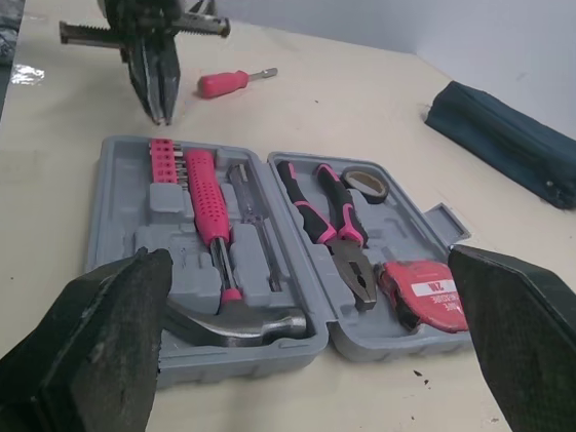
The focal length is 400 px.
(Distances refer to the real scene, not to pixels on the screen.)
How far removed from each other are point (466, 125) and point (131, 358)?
592mm

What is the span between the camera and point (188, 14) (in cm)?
29.2

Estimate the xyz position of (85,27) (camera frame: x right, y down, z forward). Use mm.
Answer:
(-148, -138, 291)

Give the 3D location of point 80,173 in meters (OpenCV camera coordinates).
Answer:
(-0.143, -0.029, 0.275)

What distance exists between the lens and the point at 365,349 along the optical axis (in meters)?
0.21

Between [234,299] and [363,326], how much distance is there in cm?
7.9

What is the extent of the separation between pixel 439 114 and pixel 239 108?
319mm

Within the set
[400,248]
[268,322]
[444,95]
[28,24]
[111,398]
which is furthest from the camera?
[444,95]

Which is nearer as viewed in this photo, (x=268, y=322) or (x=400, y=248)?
(x=268, y=322)

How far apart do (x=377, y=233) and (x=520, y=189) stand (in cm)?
30.9

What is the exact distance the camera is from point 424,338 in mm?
223

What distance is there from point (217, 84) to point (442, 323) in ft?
1.08

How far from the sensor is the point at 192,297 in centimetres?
20.0

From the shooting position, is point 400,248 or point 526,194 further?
point 526,194

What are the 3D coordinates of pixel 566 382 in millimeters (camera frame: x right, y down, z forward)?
(42, 25, 60)

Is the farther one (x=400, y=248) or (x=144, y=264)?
(x=400, y=248)

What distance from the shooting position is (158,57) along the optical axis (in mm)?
292

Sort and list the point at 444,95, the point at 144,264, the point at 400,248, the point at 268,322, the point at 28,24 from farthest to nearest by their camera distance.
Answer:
the point at 444,95, the point at 28,24, the point at 400,248, the point at 268,322, the point at 144,264

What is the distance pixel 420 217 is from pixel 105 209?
0.23 m

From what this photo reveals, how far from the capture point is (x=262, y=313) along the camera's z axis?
0.21m

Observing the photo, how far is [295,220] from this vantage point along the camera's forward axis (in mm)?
269

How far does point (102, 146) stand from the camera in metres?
0.28

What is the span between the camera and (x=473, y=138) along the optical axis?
22.10 inches
